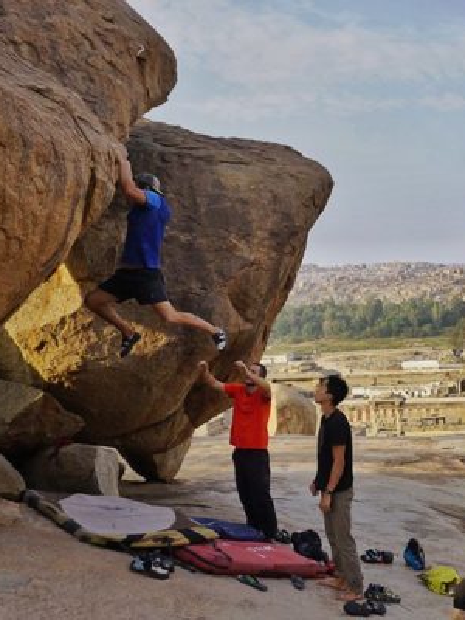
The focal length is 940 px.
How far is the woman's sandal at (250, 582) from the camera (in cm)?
502.3
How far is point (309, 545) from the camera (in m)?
5.902
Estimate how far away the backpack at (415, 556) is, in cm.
673.0
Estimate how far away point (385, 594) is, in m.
5.496
